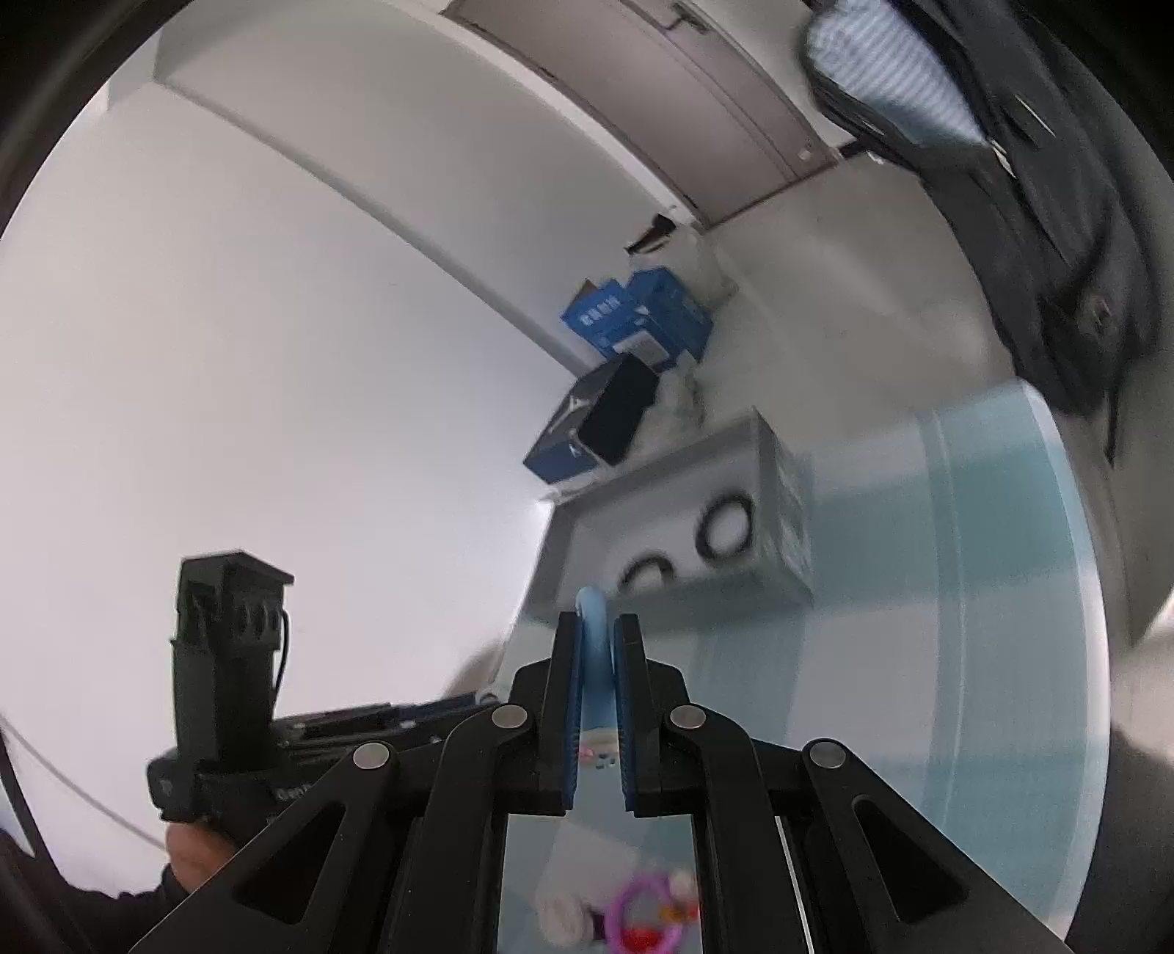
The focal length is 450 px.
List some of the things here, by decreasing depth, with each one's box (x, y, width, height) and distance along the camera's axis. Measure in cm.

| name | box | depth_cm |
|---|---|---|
| blue cardboard box | [562, 267, 150, 105] | 123.9 |
| black and blue box | [524, 354, 134, 130] | 105.3 |
| gray box | [522, 412, 290, 215] | 32.4 |
| black ring | [617, 553, 59, 41] | 30.9 |
| black ring | [695, 491, 59, 73] | 29.8 |

